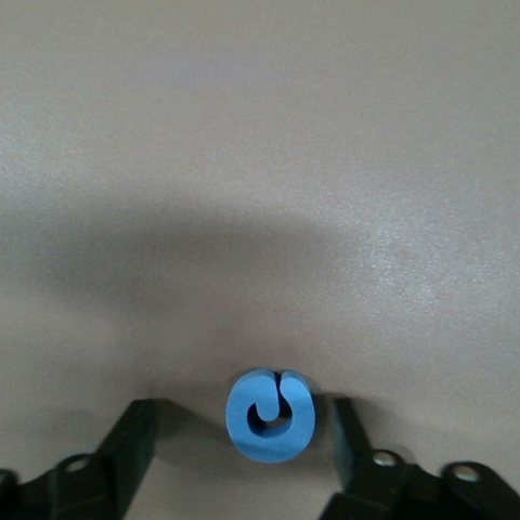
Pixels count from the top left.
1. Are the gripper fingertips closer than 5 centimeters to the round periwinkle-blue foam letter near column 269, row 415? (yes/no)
Yes.
